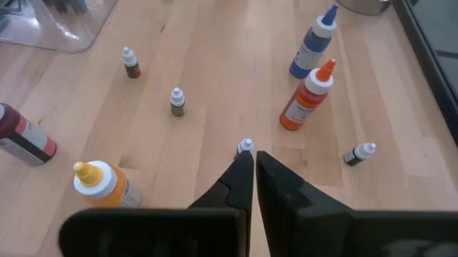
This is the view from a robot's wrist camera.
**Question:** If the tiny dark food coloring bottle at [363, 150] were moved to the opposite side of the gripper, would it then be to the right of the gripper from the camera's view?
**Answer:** No

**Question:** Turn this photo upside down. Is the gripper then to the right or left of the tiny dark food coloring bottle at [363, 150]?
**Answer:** Right

